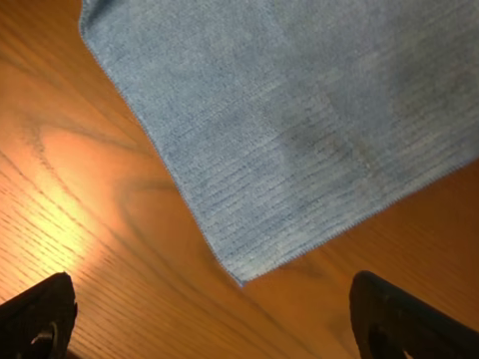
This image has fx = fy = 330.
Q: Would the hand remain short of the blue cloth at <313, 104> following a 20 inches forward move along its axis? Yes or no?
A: no
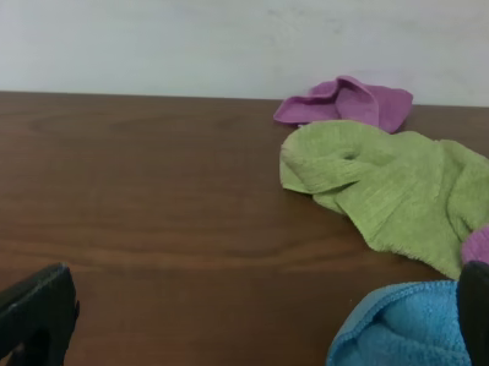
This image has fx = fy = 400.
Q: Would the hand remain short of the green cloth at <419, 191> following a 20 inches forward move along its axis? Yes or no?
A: no
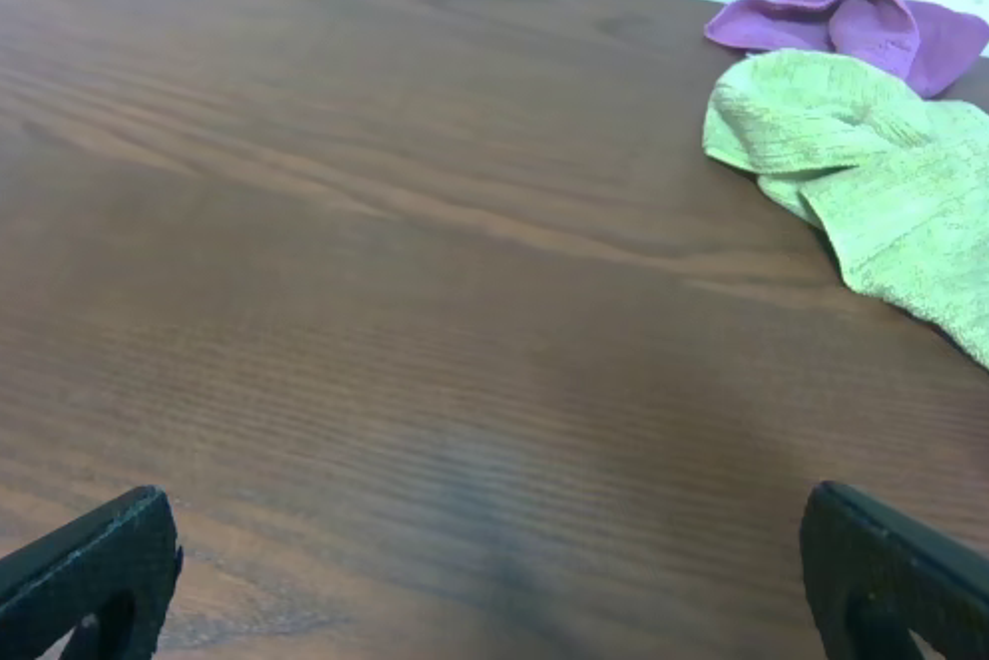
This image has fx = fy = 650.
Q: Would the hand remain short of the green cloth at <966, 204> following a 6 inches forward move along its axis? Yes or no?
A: yes
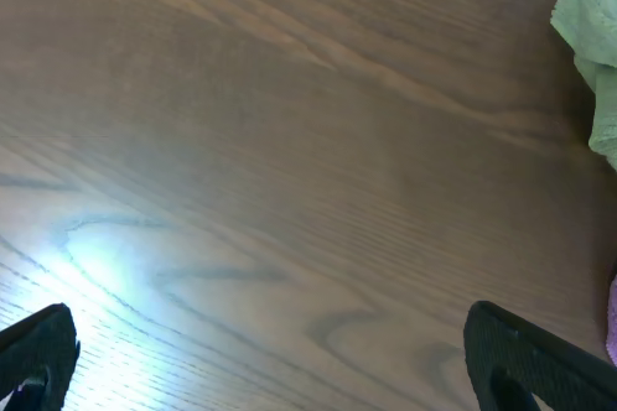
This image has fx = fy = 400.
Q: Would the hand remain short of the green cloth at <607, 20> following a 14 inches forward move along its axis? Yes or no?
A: no
